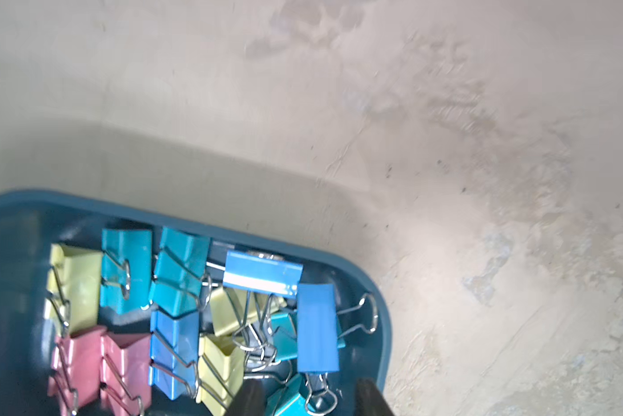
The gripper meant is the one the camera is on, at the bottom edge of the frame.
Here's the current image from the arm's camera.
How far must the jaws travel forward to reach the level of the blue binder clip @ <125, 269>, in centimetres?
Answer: 10.7
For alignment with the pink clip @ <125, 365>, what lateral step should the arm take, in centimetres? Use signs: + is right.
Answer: -12.4
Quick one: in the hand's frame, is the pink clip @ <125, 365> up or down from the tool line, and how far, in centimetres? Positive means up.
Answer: -7.9
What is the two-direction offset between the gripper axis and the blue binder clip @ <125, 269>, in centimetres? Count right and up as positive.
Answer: [-12.6, -2.6]
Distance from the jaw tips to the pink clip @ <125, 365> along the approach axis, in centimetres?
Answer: 7.8
